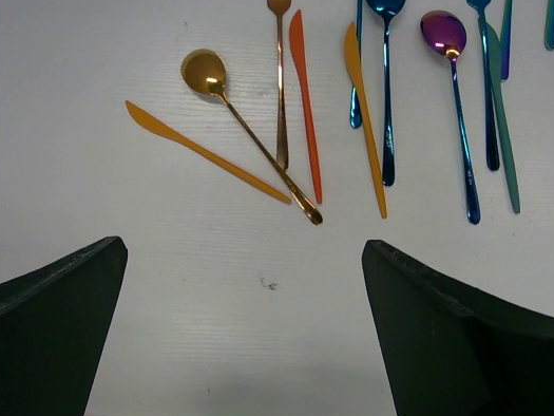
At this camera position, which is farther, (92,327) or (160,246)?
(160,246)

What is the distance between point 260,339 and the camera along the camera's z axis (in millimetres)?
394

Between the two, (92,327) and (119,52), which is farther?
(119,52)

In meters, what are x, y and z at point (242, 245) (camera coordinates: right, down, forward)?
(-0.033, 0.036, 0.394)

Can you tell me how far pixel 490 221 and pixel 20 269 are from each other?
0.46 meters

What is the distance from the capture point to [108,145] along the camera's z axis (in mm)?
394

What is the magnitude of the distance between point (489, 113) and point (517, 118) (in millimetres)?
28

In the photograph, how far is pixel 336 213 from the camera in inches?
15.52

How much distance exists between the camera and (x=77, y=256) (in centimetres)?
11.9

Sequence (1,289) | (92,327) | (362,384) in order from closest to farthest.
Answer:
(1,289), (92,327), (362,384)

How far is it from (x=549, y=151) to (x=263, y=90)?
0.28 m

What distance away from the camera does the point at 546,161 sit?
39.4 cm

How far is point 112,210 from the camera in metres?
0.39

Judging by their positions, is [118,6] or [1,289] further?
[118,6]

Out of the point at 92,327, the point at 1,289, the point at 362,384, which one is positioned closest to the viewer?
the point at 1,289

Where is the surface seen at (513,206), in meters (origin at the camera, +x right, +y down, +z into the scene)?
(0.221, -0.002, 0.393)

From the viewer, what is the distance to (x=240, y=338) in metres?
0.39

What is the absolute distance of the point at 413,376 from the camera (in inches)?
4.14

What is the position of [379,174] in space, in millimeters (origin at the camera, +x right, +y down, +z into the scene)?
(96, -31, 393)

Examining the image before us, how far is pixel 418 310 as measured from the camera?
3.98 inches

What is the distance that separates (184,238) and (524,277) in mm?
322

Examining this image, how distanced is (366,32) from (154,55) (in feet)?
0.68

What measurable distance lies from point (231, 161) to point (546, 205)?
0.30m
